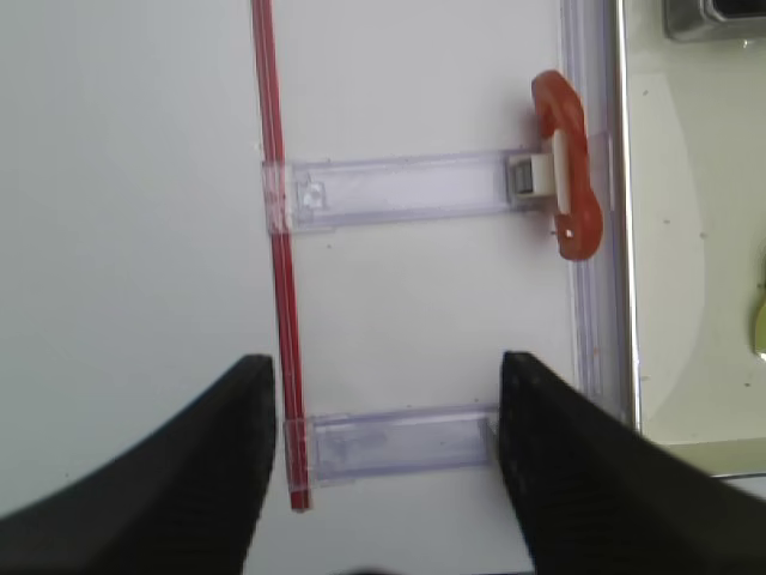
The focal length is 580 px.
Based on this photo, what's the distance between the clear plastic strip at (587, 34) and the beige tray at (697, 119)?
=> 3.0 inches
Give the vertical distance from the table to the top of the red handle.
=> 2.2 inches
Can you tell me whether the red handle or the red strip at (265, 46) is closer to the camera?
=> The red handle
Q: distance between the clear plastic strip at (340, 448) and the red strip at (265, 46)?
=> 8.8 inches
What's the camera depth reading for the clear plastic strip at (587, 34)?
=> 12.5 inches
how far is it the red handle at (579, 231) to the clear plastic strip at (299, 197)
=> 5.8 inches
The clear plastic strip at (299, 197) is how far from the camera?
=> 12.6 inches
